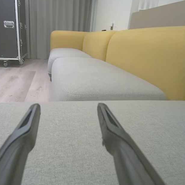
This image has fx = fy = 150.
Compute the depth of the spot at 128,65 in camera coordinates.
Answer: approximately 49.1 inches
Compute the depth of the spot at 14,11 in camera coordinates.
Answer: approximately 80.8 inches
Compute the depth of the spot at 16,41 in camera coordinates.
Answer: approximately 86.9 inches
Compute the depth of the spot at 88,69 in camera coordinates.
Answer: approximately 37.9 inches
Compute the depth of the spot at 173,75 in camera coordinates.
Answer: approximately 32.5 inches
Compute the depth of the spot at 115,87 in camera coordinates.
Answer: approximately 29.0 inches
